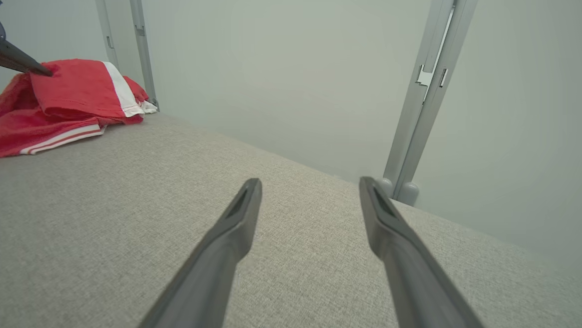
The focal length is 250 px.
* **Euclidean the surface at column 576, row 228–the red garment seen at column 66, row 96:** 87.3 centimetres.
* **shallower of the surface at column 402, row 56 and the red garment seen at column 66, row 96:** The red garment seen at column 66, row 96.
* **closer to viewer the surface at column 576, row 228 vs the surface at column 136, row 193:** The surface at column 136, row 193.
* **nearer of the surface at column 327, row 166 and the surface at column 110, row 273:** The surface at column 110, row 273.
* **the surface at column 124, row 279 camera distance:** 16.7 centimetres.
